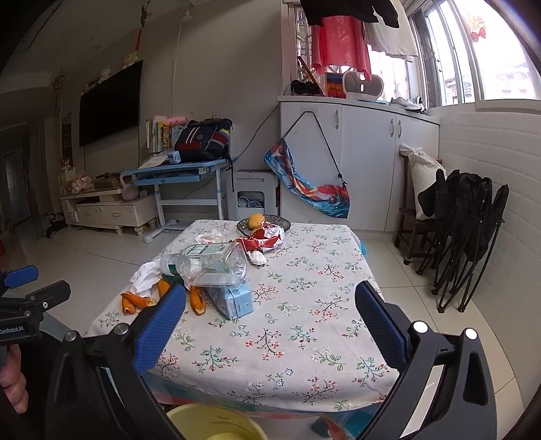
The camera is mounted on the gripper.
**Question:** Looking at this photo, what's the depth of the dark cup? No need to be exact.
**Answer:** dark cup not found

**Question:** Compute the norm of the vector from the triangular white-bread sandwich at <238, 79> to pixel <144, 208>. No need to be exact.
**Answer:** not in this picture

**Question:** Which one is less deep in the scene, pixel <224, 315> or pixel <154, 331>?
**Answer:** pixel <154, 331>

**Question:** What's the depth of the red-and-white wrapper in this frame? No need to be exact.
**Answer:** 0.5m

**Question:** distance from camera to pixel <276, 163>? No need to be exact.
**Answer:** 1.3m

